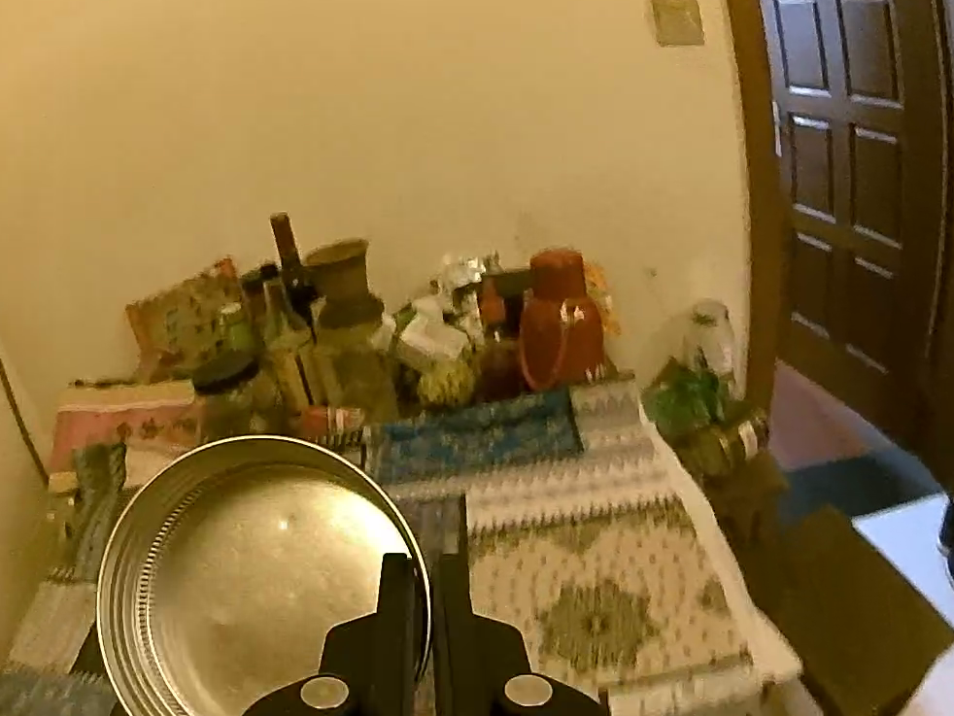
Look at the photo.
Q1. Given that the round shallow metal tin near (244, 591) won't move, must the red flask near (560, 328) go left or right to reach it?
[A] right [B] left
A1. B

Q2. Horizontal position check: is the round shallow metal tin near (244, 591) right or left of the dark door near (856, 124) in the image?
[A] left [B] right
A2. A

Q3. On screen, relative to the red flask near (560, 328), is the round shallow metal tin near (244, 591) up or down?
[A] up [B] down
A3. B

Q4. Would a finger opening of 18 centimeters be wide enough for the red flask near (560, 328)?
[A] No [B] Yes
A4. B

